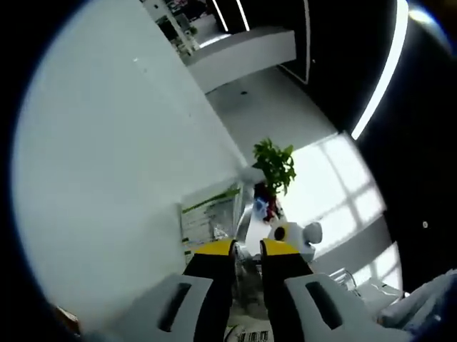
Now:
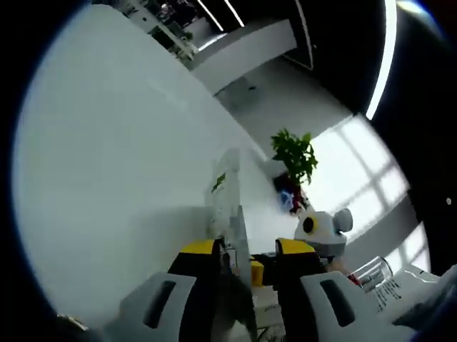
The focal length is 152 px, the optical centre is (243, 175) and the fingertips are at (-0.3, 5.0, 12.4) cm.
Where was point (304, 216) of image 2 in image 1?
[276, 225]
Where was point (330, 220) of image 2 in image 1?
[300, 231]
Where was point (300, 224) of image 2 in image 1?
[271, 233]
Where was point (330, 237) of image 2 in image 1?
[300, 247]
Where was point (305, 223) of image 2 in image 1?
[276, 232]
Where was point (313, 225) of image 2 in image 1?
[284, 234]
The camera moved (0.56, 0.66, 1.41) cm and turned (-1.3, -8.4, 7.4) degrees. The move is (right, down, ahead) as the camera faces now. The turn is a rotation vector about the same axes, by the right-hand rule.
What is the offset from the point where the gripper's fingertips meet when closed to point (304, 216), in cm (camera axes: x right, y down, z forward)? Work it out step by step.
Same point in image 1: (276, 225)
Lens distortion: small
With the camera's turn undone = (276, 225) rotated by (1.3, 8.4, -7.4) degrees = (306, 217)
Disparity in x = 306 - 304 = 2 px, too small to triangulate
Estimated depth ~ 20.5 cm
Right of the camera ~ 9.0 cm
Down from the camera ~ 5.9 cm
Offset = (right, down, depth) - fingertips = (9.0, 5.9, 20.5) - (-0.3, 5.0, 12.4) = (9.3, 0.9, 8.1) cm
Would closing now pinch that exact spot? no
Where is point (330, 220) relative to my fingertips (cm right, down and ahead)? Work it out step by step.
Same point in image 1: (300, 231)
Lens distortion: too large to triangulate
Estimated depth ~ 17.2 cm
Right of the camera ~ 11.5 cm
Down from the camera ~ 6.0 cm
Offset = (right, down, depth) - fingertips = (11.5, 6.0, 17.2) - (-0.3, 5.0, 12.4) = (11.8, 1.0, 4.8) cm
Would closing now pinch that exact spot? no
